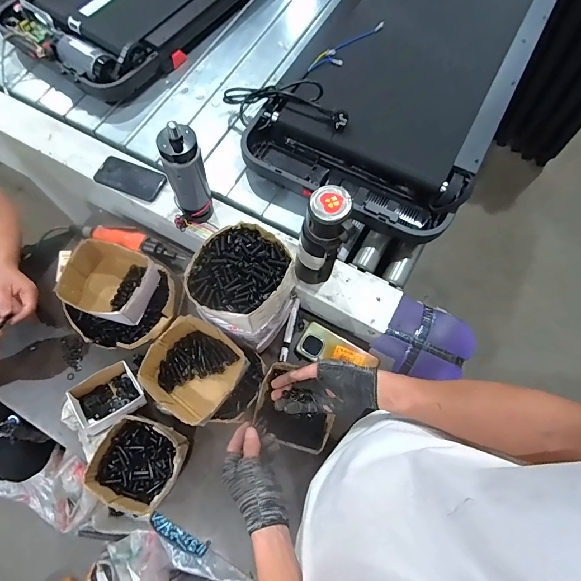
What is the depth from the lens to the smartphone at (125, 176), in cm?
81.3
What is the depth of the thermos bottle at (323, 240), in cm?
61.3
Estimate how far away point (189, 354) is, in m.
0.59
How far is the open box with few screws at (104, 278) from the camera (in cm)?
70.0
